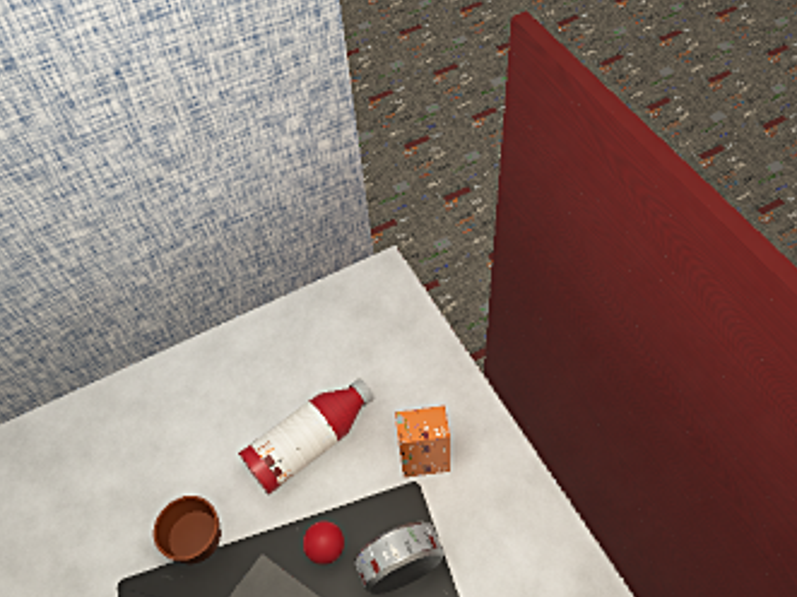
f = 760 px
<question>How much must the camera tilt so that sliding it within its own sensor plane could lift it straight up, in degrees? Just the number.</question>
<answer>56</answer>
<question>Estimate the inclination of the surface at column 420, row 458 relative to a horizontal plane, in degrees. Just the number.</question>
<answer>90</answer>
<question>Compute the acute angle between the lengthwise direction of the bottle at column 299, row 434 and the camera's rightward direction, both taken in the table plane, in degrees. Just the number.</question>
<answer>40</answer>
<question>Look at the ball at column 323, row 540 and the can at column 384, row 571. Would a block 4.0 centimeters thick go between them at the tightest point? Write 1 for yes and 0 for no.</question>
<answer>0</answer>
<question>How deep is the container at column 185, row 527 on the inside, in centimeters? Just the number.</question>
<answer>3.0</answer>
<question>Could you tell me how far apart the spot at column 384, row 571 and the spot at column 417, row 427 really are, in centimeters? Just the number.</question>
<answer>14.2</answer>
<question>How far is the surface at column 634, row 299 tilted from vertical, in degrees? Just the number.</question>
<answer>0</answer>
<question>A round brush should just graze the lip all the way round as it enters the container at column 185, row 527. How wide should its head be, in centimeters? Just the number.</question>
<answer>6.1</answer>
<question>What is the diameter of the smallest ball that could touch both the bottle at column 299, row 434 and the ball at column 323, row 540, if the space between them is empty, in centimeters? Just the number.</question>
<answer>5.8</answer>
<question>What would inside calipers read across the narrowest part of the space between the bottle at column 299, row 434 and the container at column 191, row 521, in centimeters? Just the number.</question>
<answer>5.2</answer>
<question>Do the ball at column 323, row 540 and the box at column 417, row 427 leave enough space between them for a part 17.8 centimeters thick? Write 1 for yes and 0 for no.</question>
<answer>0</answer>
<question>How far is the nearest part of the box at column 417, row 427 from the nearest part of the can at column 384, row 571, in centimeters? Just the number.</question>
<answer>6.9</answer>
